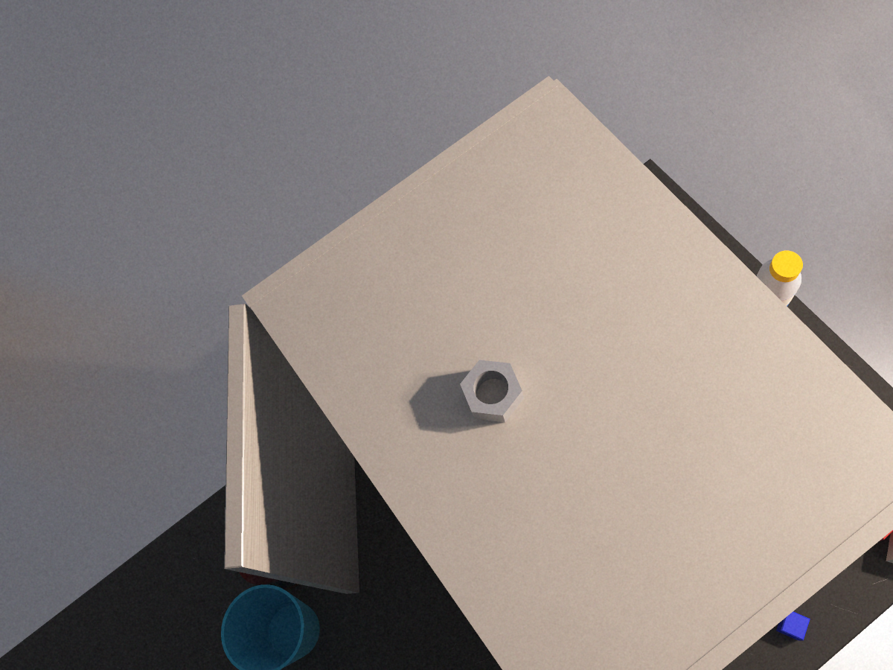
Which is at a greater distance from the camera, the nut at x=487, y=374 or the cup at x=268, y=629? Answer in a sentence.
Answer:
Of the nut at x=487, y=374 and the cup at x=268, y=629, the camera is farther from the cup.
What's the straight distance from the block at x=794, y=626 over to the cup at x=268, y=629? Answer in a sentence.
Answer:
Between the block at x=794, y=626 and the cup at x=268, y=629, the distance is 54.5 cm.
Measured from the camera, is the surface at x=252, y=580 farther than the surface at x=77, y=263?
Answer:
No.
